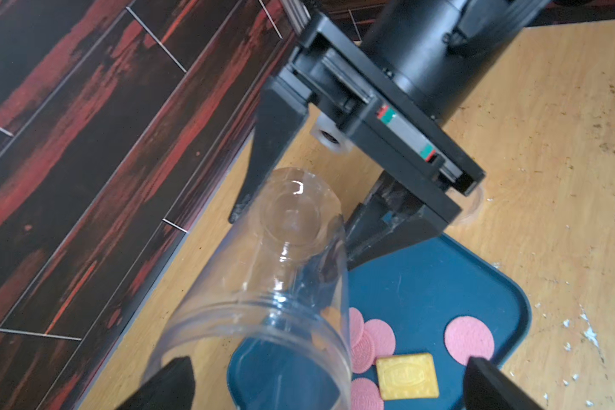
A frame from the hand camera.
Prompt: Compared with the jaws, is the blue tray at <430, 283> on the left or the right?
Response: Right.

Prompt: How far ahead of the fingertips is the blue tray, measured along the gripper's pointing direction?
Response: 18.1 centimeters.

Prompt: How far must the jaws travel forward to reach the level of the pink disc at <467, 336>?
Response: 13.0 centimeters.

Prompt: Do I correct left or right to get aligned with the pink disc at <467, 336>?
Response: Right.

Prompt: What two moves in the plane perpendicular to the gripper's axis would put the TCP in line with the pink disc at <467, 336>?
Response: Right 13.7 centimeters / down 13.4 centimeters.

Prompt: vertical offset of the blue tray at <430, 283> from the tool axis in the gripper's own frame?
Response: Down 11.6 centimeters.

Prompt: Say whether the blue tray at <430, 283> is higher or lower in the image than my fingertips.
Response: Higher.

